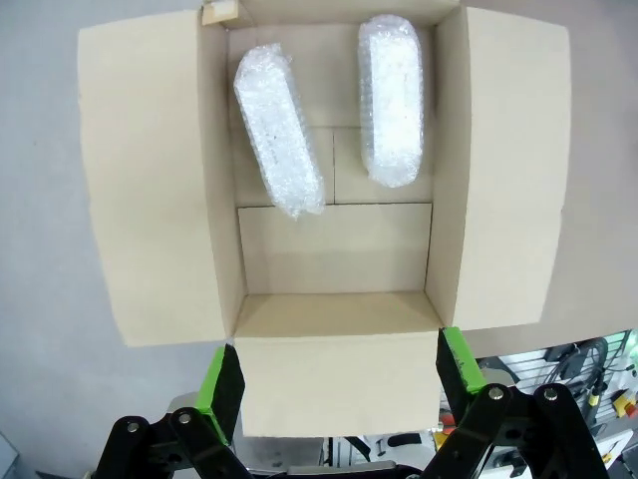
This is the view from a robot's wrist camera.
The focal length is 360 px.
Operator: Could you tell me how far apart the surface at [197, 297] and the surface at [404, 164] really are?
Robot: I get 25.0 cm.
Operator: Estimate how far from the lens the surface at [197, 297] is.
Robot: Around 35.8 cm.
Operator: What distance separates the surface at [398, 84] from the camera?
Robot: It's about 31.8 cm away.
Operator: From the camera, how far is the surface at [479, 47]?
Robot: Looks like 27.8 cm.
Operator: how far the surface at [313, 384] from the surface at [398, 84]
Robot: About 33.4 cm apart.
